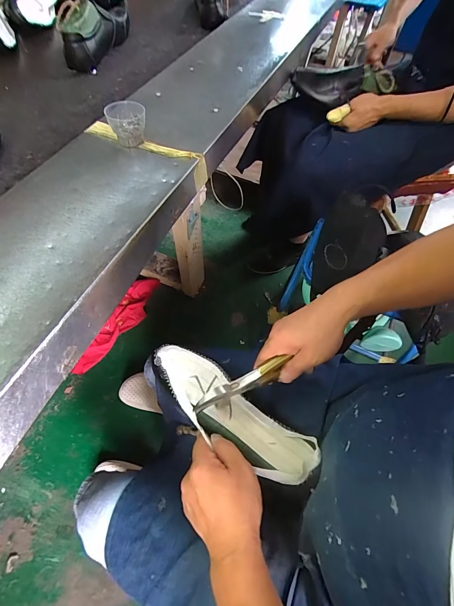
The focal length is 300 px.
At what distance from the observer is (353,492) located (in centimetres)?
28.4

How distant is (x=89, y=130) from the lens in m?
0.54

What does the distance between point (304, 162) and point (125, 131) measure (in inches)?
20.79

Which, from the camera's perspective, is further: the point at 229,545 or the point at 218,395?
the point at 218,395

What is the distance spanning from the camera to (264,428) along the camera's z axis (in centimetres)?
40.0

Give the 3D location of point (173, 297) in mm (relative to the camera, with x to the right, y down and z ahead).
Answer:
(-208, -20, 1167)

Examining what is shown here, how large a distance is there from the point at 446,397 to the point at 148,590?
38.4 centimetres

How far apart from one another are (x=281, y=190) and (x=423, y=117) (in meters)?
0.39

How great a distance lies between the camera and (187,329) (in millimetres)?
1159

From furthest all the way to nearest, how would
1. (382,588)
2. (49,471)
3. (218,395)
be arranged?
(49,471) > (218,395) > (382,588)

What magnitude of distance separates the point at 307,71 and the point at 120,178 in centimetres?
58.5

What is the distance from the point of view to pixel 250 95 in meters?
0.65

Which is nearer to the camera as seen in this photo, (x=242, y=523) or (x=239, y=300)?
(x=242, y=523)

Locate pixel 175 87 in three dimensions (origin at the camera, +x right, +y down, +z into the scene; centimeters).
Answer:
(-10.9, -45.1, 63.2)

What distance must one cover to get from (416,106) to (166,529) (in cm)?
99.6

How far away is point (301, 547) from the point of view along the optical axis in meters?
0.34

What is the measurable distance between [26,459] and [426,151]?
1.44 metres

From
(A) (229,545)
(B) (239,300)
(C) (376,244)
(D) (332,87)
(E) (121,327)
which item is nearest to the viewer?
(A) (229,545)

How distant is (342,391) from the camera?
0.43 metres

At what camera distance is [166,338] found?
1.13 metres

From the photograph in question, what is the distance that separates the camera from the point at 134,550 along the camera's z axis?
14.36 inches

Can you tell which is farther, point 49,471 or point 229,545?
point 49,471

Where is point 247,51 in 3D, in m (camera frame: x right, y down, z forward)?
(0.049, -0.608, 0.729)
